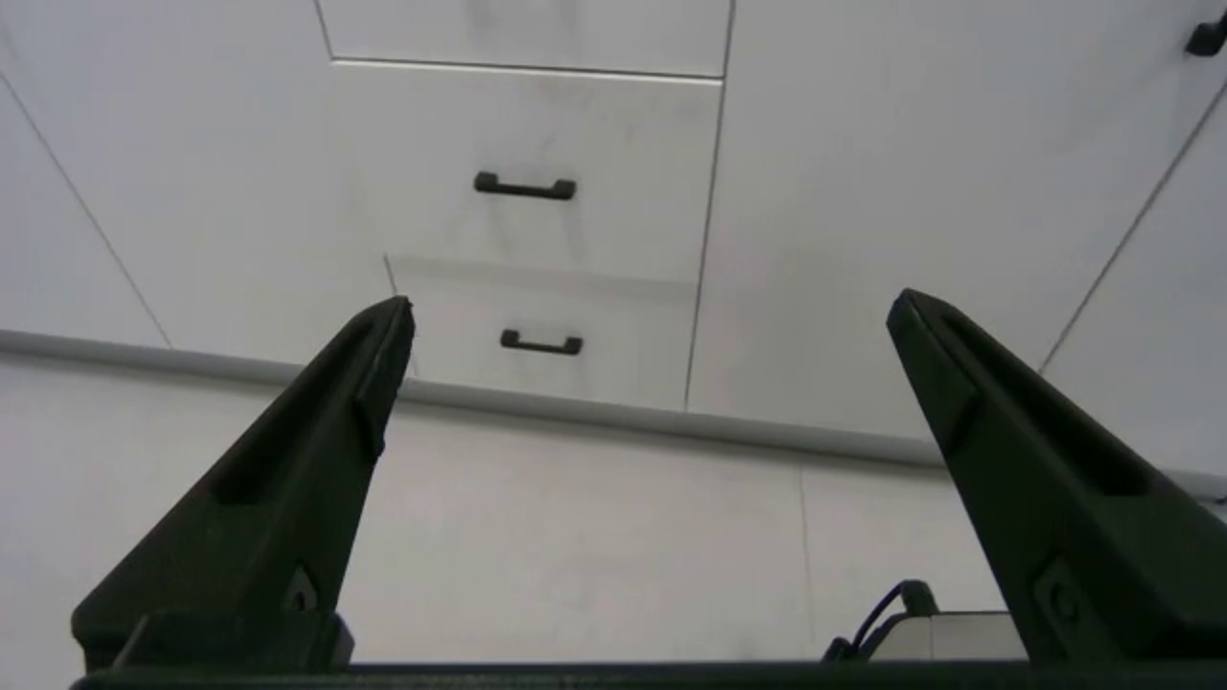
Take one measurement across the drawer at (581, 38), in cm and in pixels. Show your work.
True size ≈ 36.0 cm
Endpoints: (328, 38), (725, 38)
Size in pixels = 725 − 328 = 397 px
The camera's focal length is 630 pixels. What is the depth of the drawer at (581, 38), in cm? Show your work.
Distance = focal length × true size / size in pixels = 630 × 36.0 / 397 = 57.1 cm
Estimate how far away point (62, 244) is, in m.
0.81
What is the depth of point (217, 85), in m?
0.62
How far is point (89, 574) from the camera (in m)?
0.77
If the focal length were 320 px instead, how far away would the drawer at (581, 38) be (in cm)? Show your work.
Distance = focal length × true size / size in pixels = 320 × 36.0 / 397 = 29.0 cm
